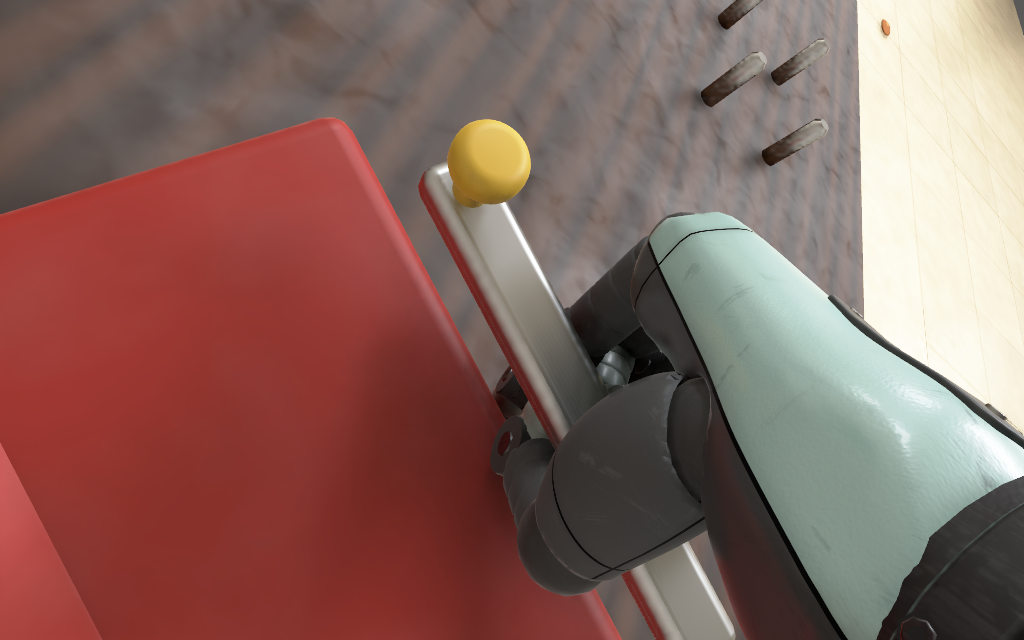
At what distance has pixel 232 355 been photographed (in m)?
0.146

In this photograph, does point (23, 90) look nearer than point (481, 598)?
No

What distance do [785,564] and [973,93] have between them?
621.4 centimetres

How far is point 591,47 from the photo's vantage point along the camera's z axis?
40.1 cm

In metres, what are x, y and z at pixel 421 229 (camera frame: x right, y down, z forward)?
(-0.044, -0.044, 0.275)

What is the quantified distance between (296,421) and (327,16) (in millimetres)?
225

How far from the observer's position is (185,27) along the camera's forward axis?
24.0cm

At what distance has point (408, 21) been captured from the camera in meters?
0.311

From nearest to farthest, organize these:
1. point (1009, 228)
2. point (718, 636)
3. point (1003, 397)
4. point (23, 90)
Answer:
point (718, 636), point (23, 90), point (1003, 397), point (1009, 228)

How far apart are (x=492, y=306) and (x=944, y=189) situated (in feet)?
14.052

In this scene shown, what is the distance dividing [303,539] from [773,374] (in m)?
0.119

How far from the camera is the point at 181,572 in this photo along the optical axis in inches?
5.25

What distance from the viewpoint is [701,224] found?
0.416 ft

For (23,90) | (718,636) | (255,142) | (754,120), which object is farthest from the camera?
(754,120)

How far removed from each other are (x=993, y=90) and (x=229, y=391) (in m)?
6.995

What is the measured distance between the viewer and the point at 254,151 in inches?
6.25

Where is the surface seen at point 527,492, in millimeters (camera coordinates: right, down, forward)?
(4, 41, 134)

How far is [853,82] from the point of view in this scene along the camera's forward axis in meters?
0.684

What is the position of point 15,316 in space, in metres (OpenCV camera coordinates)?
(-0.116, -0.001, 0.132)

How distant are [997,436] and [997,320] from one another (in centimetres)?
416.6

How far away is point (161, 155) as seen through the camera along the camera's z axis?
0.219 m

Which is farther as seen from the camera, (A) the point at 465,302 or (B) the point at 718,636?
(A) the point at 465,302

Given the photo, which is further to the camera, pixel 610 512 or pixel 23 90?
pixel 23 90
